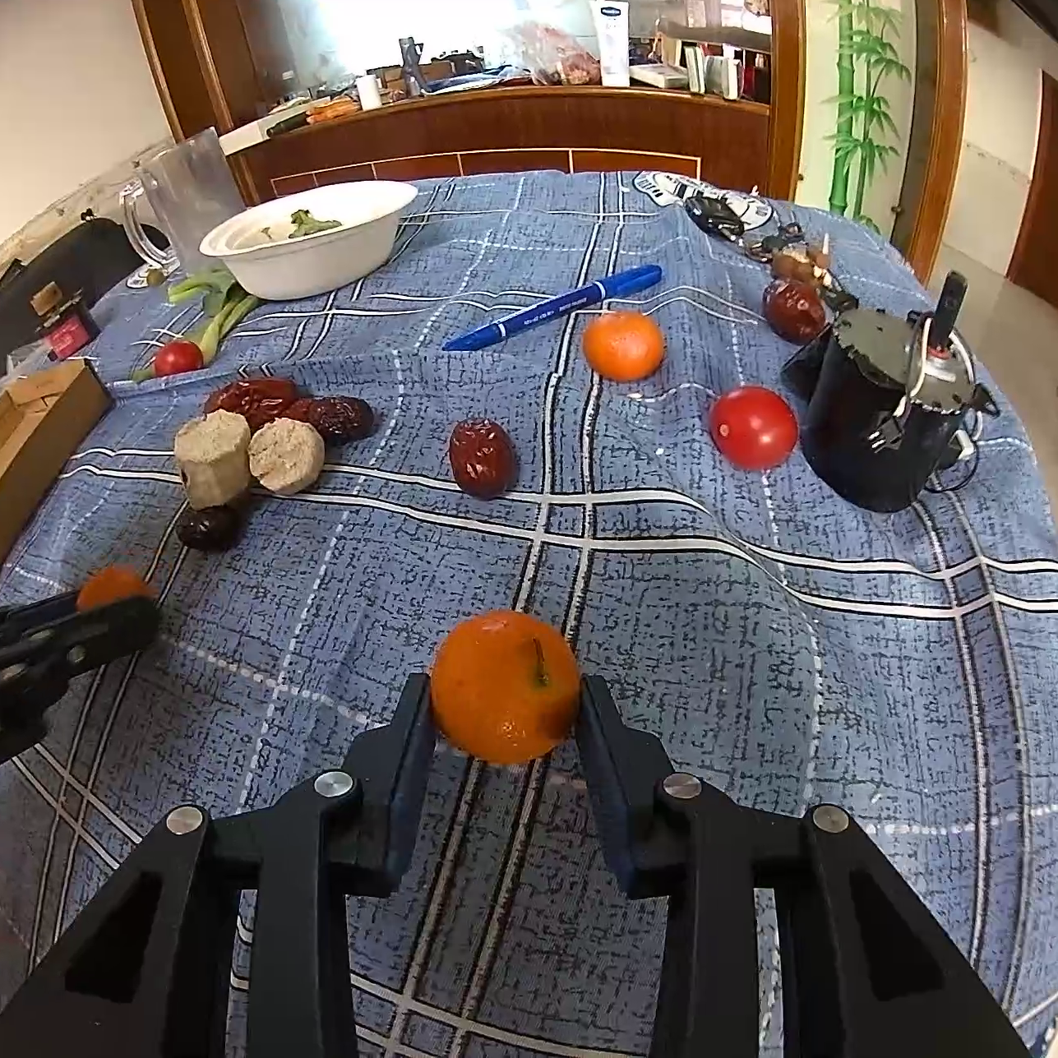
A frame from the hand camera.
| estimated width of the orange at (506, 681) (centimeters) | 3.3 |
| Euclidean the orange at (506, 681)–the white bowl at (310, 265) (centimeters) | 27.6 |
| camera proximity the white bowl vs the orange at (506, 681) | orange |
